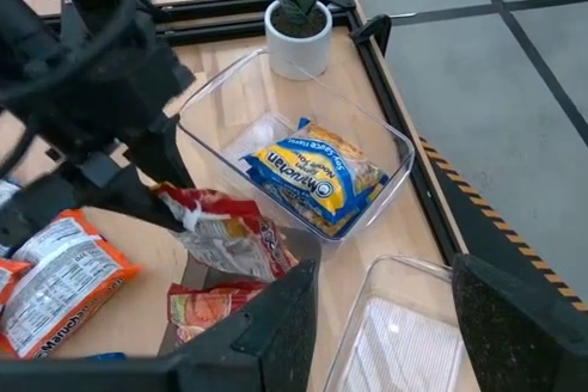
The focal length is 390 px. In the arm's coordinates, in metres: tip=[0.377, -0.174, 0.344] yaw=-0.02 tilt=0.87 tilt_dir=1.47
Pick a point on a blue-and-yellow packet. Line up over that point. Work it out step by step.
Blue-and-yellow packet: pixel (313, 172)
Going straight down, the gripper lands at: (327, 386)
Error right in the picture ≈ -0.026 m
Error up in the picture ≈ 0.207 m
Picture right, in the arm's axes = (cos(yaw), sin(yaw)) = (cos(-0.02), sin(-0.02)) = (1.000, -0.020)
Picture up, in the arm's axes = (-sin(yaw), cos(yaw)) = (0.020, 1.000)
Move = error right × picture right + error up × picture up = -0.026 × (1.000, -0.020) + 0.207 × (0.020, 1.000) = (-0.022, 0.208) m
New position = tip + move = (0.377, -0.174) + (-0.022, 0.208) = (0.355, 0.034) m
Length of the move = √((-0.022)² + 0.208²) = 0.209 m
Lined up before the move (within 0.02 m)? 0.209 ≥ 0.02, so no
